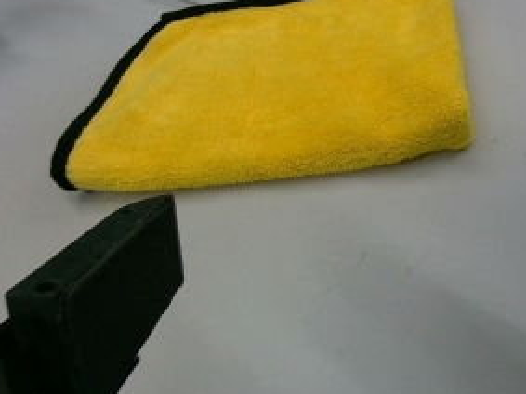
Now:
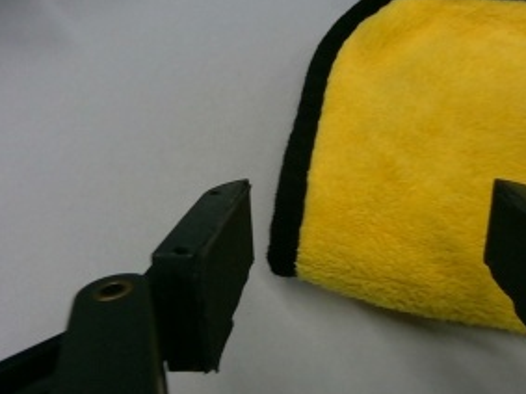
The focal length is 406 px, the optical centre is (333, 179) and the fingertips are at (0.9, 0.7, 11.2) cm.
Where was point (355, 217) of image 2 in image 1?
[104, 143]
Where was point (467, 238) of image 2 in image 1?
[167, 140]
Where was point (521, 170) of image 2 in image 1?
[212, 100]
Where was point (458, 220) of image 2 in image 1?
[165, 132]
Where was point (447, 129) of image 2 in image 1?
[176, 89]
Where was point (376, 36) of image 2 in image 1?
[152, 49]
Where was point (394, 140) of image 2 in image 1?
[142, 101]
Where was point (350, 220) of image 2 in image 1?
[101, 145]
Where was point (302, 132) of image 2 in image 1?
[89, 110]
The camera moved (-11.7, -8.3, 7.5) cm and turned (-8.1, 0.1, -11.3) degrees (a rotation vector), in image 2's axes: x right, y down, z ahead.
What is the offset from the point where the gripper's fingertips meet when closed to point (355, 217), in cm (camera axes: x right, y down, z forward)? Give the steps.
In image 1: (104, 143)
Lens distortion: small
With the camera's turn undone = (104, 143) rotated by (8.1, -0.1, 11.3) degrees = (114, 38)
Disparity in x = 114 - 355 = -241 px
Pixels from centre = 114 - 333 = -219 px
Depth = (focal length · move right - pixels from centre · move ahead) / disparity = (406 · (-11.7) - (-219) · 7.5) / (-241) = (-4750.2 - (-1642.5)) / (-241) = -3107.7 / (-241) = 12.9 cm
Right of the camera = (x - centre x) · depth / focal length = (355 - 333) · 12.9 / 406 = 0.7 cm
Down from the camera = (y - centre y) · depth / focal length = (217 - 179) · 12.9 / 406 = 1.2 cm
From the fingertips = (right, down, depth) - fingertips = (0.7, 1.2, 12.9) - (0.9, 0.7, 11.2) = (-0.2, 0.5, 1.7) cm
Between the fingers? maybe
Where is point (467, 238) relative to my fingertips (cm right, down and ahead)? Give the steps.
In image 1: (167, 140)
Lens distortion: small
With the camera's turn undone = (167, 140) rotated by (8.1, -0.1, 11.3) degrees = (178, 48)
Disparity in x = 178 - 467 = -289 px
Pixels from centre = 178 - 333 = -155 px
Depth = (focal length · move right - pixels from centre · move ahead) / disparity = (406 · (-11.7) - (-155) · 7.5) / (-289) = (-4750.2 - (-1162.5)) / (-289) = -3587.7 / (-289) = 12.4 cm
Right of the camera = (x - centre x) · depth / focal length = (467 - 333) · 12.4 / 406 = 4.1 cm
Down from the camera = (y - centre y) · depth / focal length = (238 - 179) · 12.4 / 406 = 1.8 cm
From the fingertips = (right, down, depth) - fingertips = (4.1, 1.8, 12.4) - (0.9, 0.7, 11.2) = (3.2, 1.1, 1.2) cm
Between the fingers? maybe
